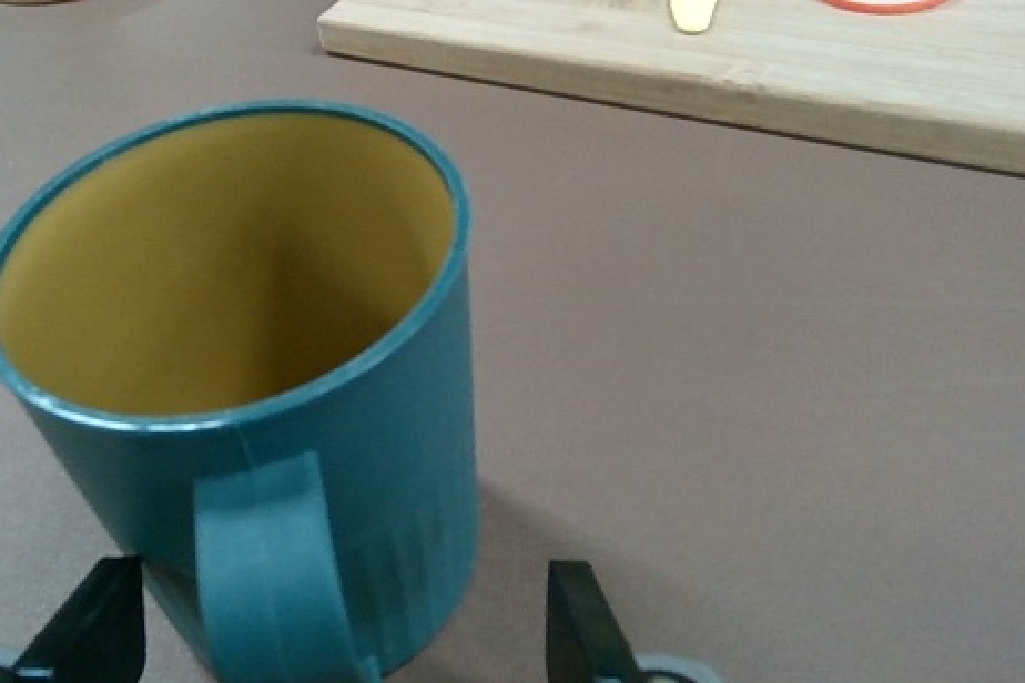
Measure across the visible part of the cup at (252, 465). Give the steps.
Actual span ≈ 6.6 cm
Edges: (129, 551), (467, 318)
Span in the image = √((467 − 129)² + (551 − 318)²) = 411 px
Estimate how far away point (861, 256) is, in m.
0.259
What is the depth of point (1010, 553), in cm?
18.5
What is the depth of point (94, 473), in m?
0.123
